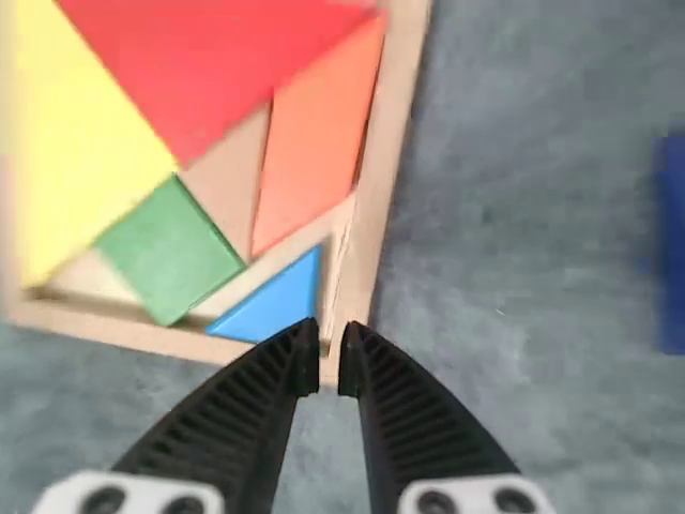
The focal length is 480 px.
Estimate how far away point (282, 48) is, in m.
0.13
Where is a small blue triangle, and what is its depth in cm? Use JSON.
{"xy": [279, 305], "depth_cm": 15.4}
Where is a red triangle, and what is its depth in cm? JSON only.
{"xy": [204, 55], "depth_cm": 13.7}
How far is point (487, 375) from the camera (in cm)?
16.1
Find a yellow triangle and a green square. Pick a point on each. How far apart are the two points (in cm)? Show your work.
Yellow triangle: at (75, 161), depth ~ 15.0 cm
Green square: at (166, 252), depth ~ 15.3 cm
Gap in the image plane ~ 3.9 cm
Depth gap = 15.3 - 15.0 = 0.3 cm
Total distance = sqrt(gap in the image plane**2 + depth gap**2) = sqrt(3.9**2 + 0.3**2) = 3.9 cm
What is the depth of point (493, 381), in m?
0.16
